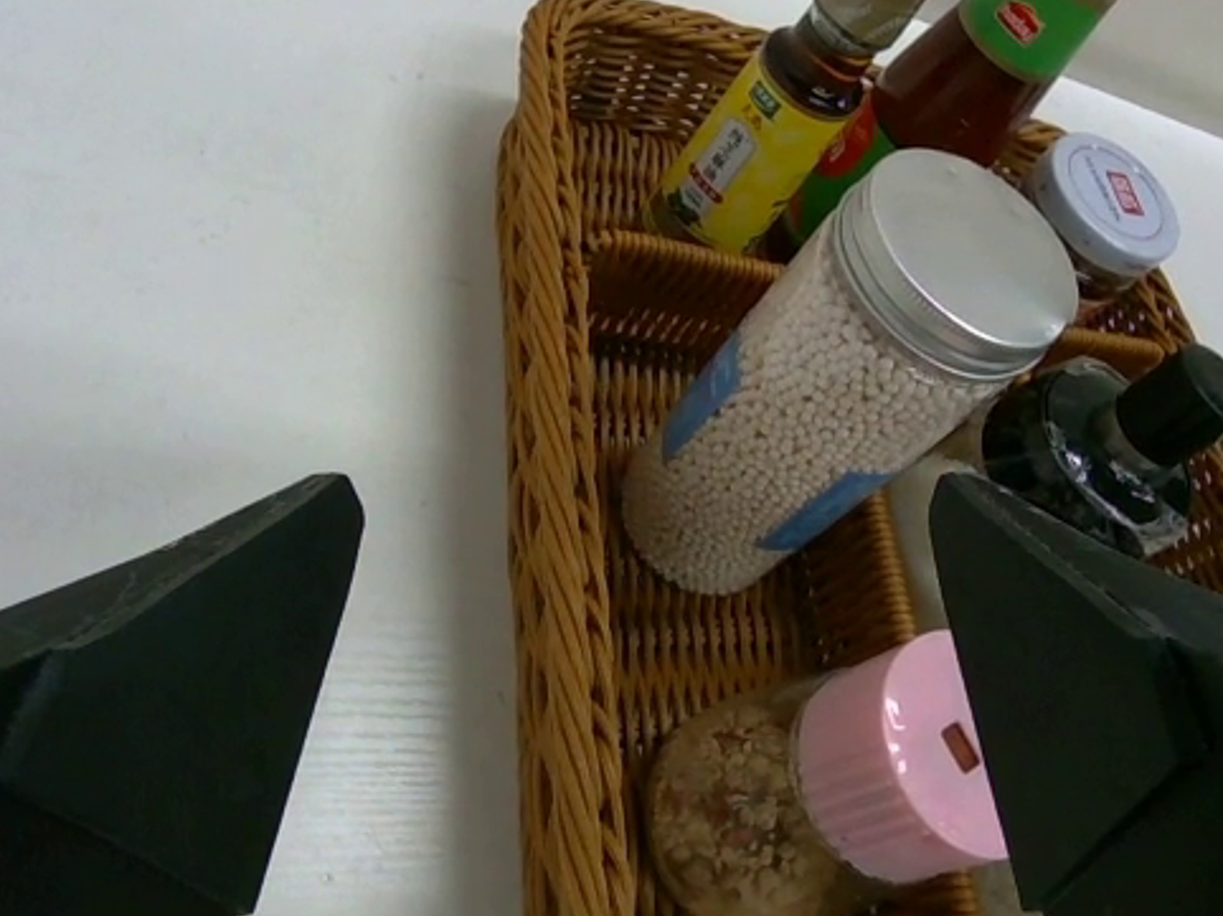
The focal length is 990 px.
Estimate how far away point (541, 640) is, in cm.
27.3
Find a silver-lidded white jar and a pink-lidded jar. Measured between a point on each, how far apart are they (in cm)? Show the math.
Silver-lidded white jar: pixel (929, 290), depth ≈ 20.8 cm
Pink-lidded jar: pixel (823, 792), depth ≈ 21.1 cm
Gap in the image plane ≈ 10.9 cm
Depth gap = 21.1 − 20.8 = 0.3 cm
Total distance = √(gap in the image plane² + depth gap²) = √(10.9² + 0.3²) = 10.9 cm
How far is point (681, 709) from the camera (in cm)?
29.9
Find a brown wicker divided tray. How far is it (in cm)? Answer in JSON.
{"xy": [615, 310], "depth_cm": 34.2}
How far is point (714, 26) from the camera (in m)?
0.399
